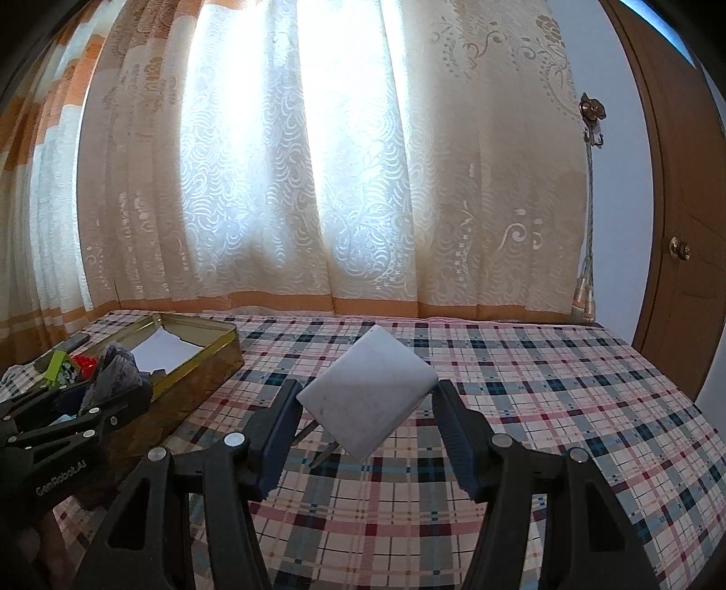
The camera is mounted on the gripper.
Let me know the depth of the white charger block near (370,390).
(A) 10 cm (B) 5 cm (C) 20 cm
(A) 10 cm
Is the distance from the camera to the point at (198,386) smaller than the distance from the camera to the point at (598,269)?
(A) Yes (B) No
(A) Yes
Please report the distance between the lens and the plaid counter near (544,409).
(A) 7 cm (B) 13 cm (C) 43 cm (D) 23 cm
(D) 23 cm
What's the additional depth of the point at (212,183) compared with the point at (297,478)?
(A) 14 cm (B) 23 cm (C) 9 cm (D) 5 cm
(B) 23 cm
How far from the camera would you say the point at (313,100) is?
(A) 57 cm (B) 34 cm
(B) 34 cm
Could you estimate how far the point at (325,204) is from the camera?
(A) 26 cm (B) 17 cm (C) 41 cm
(C) 41 cm
